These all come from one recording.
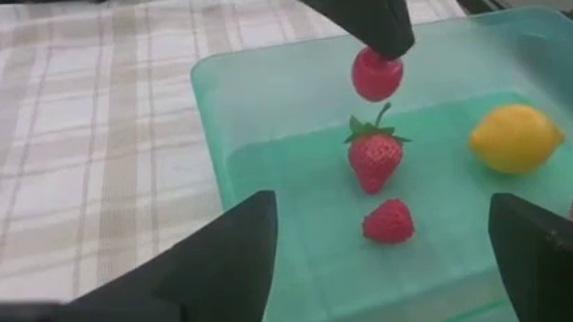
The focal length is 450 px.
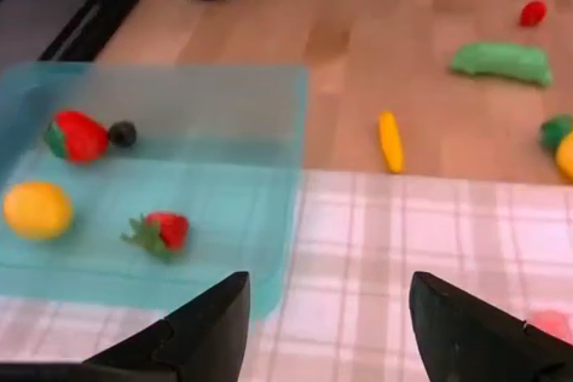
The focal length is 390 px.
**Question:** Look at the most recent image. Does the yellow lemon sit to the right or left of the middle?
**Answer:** Left

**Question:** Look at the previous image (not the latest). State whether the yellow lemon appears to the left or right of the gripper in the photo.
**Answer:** Right

